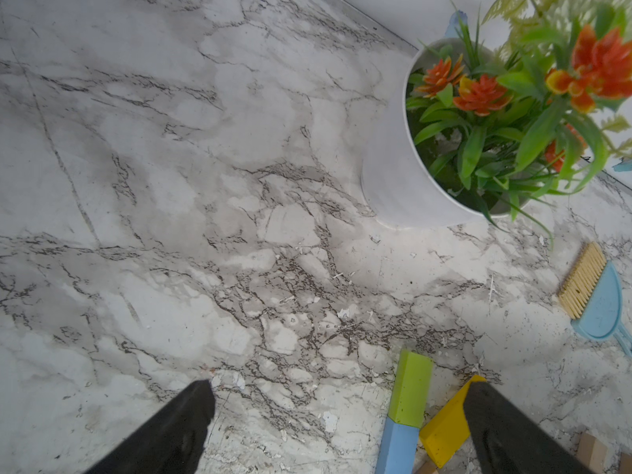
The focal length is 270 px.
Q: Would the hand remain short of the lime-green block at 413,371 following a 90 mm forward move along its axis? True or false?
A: true
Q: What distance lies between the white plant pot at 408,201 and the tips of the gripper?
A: ~147 mm
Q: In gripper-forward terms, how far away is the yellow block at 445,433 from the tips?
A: ~90 mm
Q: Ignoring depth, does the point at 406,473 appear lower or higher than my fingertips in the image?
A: lower
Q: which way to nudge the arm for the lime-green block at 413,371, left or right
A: right
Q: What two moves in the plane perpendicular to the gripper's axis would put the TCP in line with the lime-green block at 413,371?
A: right by 75 mm, down by 134 mm
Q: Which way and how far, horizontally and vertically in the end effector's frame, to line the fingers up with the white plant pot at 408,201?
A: right by 55 mm, up by 21 mm
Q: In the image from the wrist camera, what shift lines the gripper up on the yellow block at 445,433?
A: right by 106 mm, down by 187 mm
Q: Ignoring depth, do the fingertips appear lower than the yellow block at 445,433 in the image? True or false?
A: false
